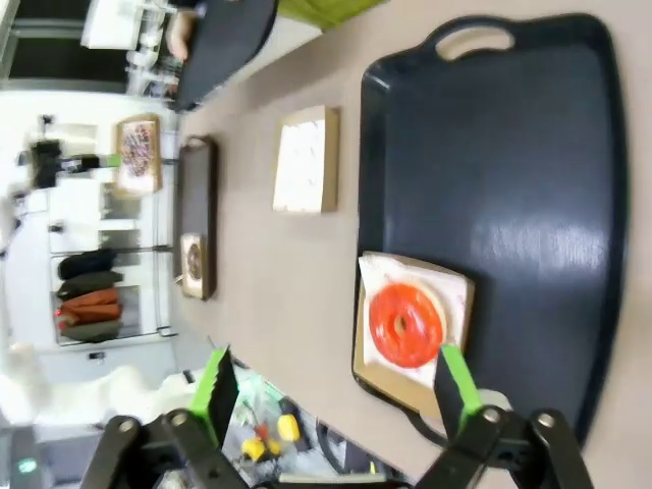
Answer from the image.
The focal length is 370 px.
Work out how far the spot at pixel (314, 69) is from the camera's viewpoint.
That's 52.3 centimetres.
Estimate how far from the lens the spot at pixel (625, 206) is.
That's 21.1 centimetres.
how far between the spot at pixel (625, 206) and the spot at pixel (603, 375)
Just about 13.2 centimetres.
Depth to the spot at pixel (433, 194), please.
Maybe 36.8 centimetres.
